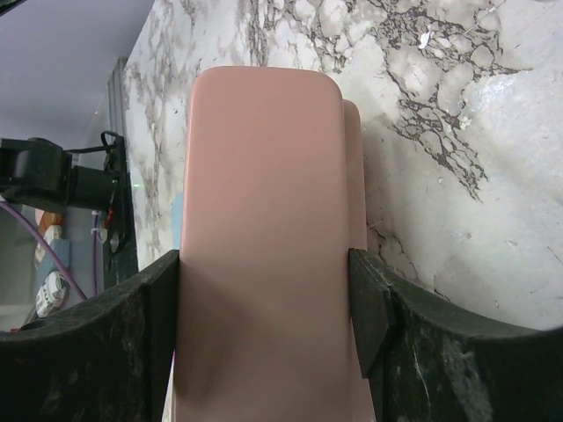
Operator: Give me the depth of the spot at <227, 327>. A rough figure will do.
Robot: 12 centimetres
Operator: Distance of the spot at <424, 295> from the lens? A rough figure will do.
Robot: 9 centimetres
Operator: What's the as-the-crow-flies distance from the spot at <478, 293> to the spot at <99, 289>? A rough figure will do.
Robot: 55 centimetres
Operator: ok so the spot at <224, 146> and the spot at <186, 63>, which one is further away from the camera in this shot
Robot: the spot at <186, 63>
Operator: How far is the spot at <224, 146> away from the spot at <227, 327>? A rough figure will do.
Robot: 7 centimetres
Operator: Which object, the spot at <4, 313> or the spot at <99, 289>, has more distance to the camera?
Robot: the spot at <4, 313>
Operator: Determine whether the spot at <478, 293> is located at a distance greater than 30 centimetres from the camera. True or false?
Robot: false
